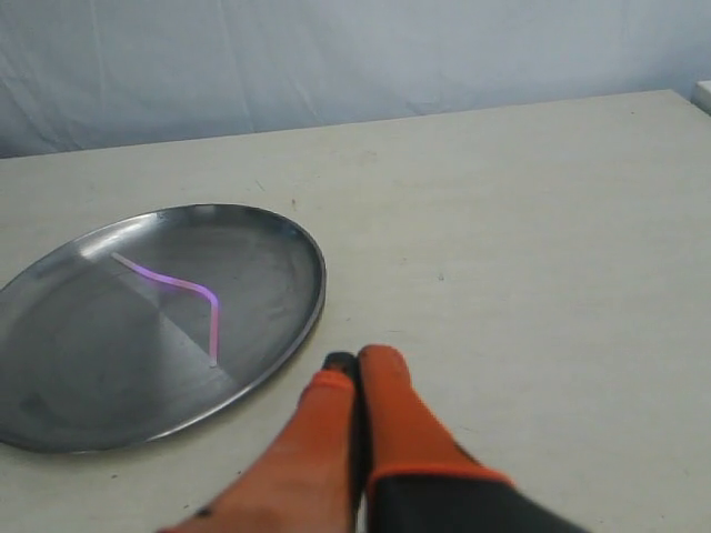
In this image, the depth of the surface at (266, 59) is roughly 711 millimeters.
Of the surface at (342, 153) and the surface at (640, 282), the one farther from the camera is the surface at (342, 153).
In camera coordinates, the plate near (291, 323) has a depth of 395 millimeters.
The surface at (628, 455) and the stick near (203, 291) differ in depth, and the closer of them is the surface at (628, 455).
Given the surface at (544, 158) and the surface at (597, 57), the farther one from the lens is the surface at (597, 57).
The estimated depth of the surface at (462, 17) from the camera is 683 millimeters.
